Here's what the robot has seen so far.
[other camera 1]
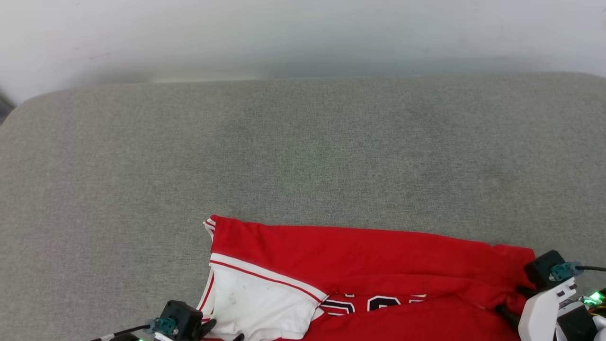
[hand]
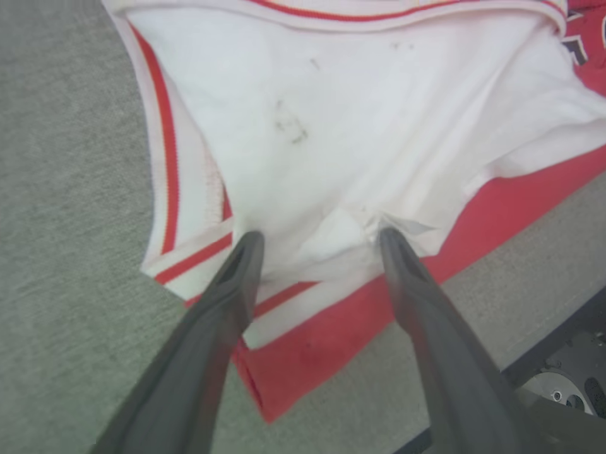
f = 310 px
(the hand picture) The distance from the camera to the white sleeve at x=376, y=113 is 4.2 inches.
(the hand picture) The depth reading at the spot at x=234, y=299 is 3.2 inches.
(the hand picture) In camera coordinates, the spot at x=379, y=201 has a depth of 4.2 inches.
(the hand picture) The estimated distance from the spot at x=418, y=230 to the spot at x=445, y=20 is 3.1 inches.
